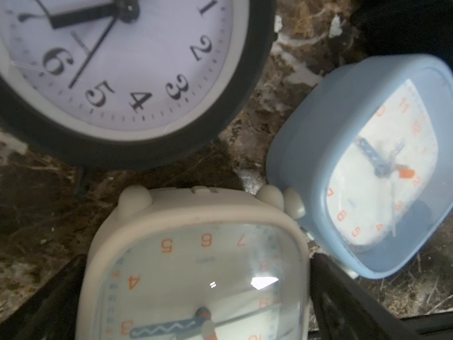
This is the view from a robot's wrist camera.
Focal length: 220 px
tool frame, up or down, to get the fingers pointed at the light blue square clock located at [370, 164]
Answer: It's up.
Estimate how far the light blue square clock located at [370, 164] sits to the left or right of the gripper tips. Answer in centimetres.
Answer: Roughly 9 cm right.
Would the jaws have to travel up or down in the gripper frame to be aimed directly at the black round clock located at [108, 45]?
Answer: Move up.
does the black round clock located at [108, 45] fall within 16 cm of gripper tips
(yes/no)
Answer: yes
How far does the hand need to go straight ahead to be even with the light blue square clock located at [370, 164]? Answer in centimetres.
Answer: I'd say 3 cm.
